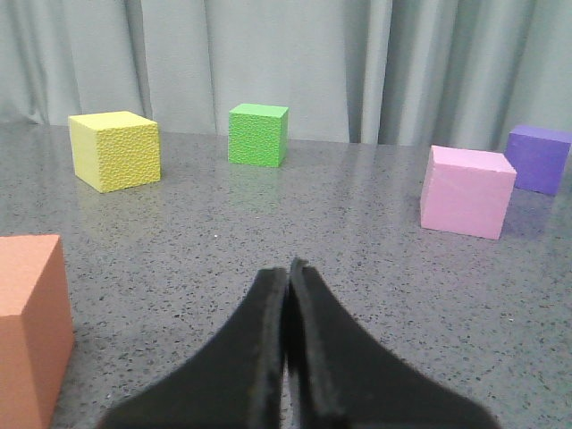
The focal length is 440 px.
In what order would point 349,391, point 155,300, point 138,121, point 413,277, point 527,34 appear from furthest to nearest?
point 527,34 > point 138,121 > point 413,277 > point 155,300 > point 349,391

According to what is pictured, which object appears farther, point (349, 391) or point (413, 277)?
point (413, 277)

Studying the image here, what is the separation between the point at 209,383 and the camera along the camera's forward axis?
0.07 meters

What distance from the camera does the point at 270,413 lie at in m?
0.07

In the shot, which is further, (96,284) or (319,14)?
(319,14)

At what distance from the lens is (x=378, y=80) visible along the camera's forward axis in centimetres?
62.2

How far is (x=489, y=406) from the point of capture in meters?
0.20

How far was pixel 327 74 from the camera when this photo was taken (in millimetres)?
615

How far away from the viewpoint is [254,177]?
0.47 metres

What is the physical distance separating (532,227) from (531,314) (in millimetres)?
149

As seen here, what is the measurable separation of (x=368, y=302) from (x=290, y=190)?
0.631 feet

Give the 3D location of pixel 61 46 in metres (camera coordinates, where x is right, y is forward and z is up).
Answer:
(-0.305, 0.598, 0.201)

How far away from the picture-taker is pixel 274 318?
3.58 inches

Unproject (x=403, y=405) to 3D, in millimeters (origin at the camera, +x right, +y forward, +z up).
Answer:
(16, 59, -28)

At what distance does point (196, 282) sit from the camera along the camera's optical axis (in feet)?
0.92

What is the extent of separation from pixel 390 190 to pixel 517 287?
18.2 centimetres

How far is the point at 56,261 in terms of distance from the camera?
0.20 m

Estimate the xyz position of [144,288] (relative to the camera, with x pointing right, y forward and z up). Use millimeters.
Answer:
(-88, 272, -58)

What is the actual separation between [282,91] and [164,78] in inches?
6.47

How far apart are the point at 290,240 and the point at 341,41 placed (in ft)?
1.19

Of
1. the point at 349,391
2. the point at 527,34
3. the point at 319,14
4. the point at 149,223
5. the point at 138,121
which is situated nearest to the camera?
the point at 349,391

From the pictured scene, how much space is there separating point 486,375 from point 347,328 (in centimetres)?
17.4

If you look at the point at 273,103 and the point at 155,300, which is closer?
the point at 155,300
